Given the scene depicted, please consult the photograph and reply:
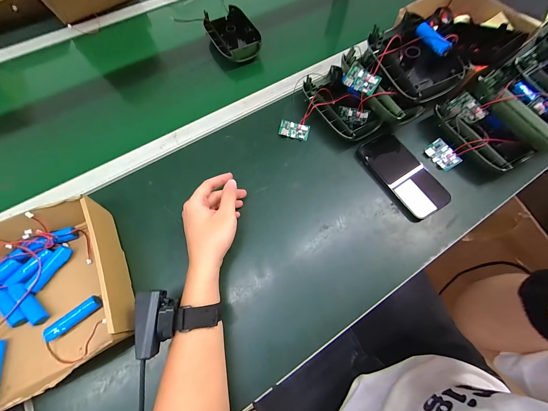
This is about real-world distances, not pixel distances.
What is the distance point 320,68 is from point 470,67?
0.27 metres

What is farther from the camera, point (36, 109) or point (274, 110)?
point (36, 109)

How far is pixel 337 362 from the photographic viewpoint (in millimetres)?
443

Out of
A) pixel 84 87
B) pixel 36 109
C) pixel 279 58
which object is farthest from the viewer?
pixel 279 58

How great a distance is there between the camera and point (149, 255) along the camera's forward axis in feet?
1.16

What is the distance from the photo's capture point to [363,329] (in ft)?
1.50

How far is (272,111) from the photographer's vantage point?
453 mm

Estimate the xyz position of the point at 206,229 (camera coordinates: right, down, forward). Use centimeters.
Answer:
(-8.6, 3.2, 30.0)

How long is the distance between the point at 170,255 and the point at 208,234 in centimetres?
10.8

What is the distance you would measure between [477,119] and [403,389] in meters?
0.45

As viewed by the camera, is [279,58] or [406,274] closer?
[406,274]

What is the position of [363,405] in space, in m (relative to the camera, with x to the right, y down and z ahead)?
(0.132, 0.297, 0.345)

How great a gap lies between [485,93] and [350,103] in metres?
0.21

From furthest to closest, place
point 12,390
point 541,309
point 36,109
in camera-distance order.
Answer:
1. point 36,109
2. point 12,390
3. point 541,309

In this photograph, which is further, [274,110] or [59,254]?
[274,110]

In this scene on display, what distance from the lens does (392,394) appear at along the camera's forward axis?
0.33 metres

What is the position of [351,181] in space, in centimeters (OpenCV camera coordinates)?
(13.4, -4.2, 40.4)

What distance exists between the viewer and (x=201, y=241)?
11.68 inches

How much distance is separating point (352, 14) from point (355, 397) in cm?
119.4

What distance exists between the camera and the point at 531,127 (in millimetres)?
357

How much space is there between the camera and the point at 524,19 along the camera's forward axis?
44.7cm

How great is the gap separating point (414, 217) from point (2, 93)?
42.15 inches

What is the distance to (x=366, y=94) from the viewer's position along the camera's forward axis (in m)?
0.38
